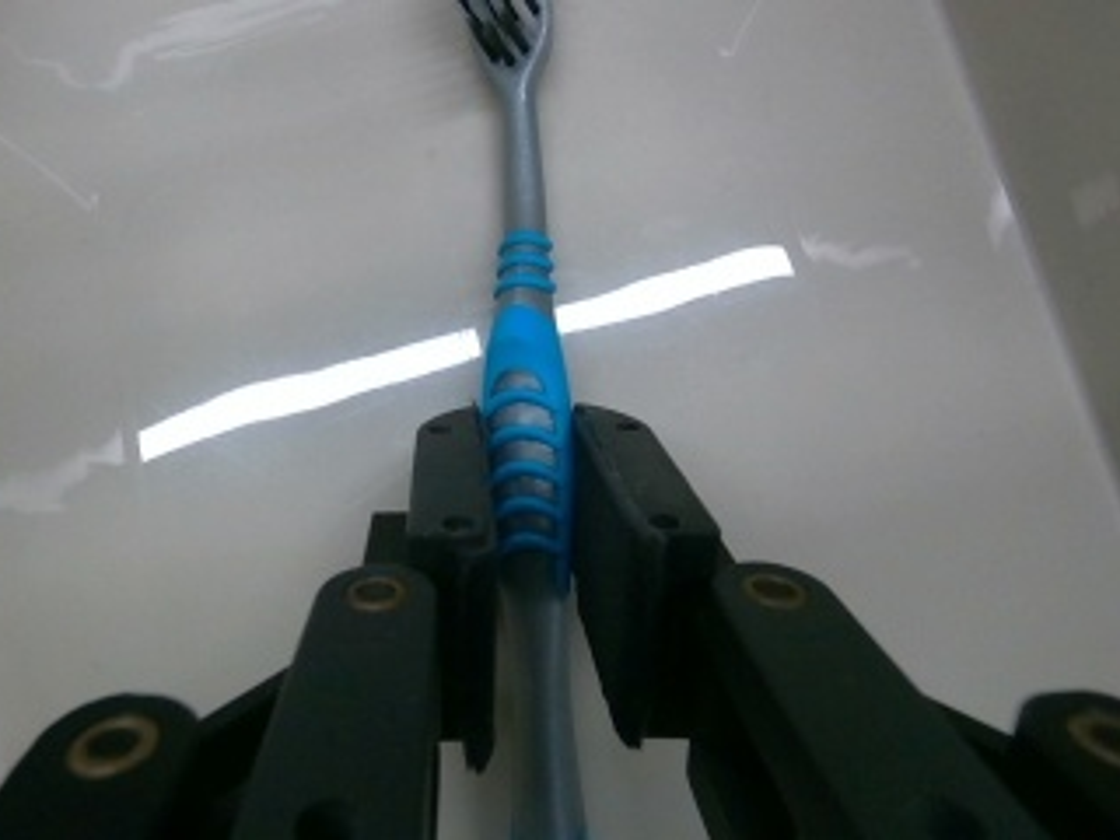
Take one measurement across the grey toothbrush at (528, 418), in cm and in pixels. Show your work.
Actual size ~ 1.0 cm
Edges: (485, 421), (569, 417)
Size in the image = sqrt((569 - 485)**2 + (421 - 417)**2) = 84 px
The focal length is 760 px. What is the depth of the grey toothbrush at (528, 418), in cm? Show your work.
Distance = focal length * actual size / size in the image = 760 * 1.0 / 84 = 9.0 cm
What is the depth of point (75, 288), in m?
0.121
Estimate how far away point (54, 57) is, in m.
0.126
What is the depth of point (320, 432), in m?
0.117
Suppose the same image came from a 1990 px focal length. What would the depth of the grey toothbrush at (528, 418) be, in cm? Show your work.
Distance = focal length * actual size / size in the image = 1990 * 1.0 / 84 = 23.7 cm
